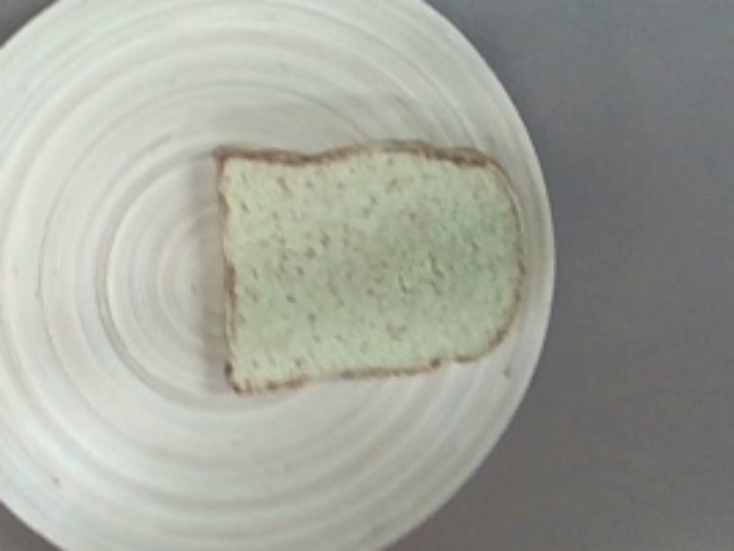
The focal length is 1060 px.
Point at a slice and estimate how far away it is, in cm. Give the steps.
Position in the image: (372, 257)
Opposite edges: (227, 270), (518, 254)
Apparent size = sqrt((518 - 227)**2 + (270 - 254)**2) = 291 px
Real size ~ 13.7 cm
Distance from the camera = focal length * real size / apparent size = 1060 * 13.7 / 291 = 49.9 cm
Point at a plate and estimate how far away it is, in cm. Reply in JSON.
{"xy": [64, 244], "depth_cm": 49.7}
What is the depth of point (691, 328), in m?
0.587
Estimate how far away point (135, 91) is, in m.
0.481
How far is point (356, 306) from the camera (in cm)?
50.7
